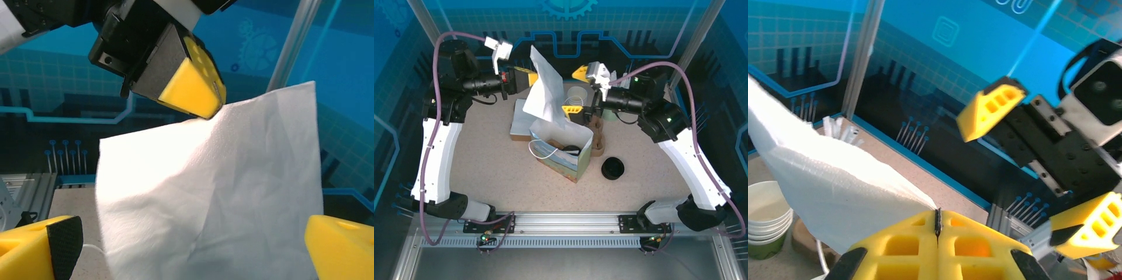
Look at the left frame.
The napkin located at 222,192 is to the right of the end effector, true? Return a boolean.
true
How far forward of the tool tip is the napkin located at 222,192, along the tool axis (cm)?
6.8 cm in the pointing direction.
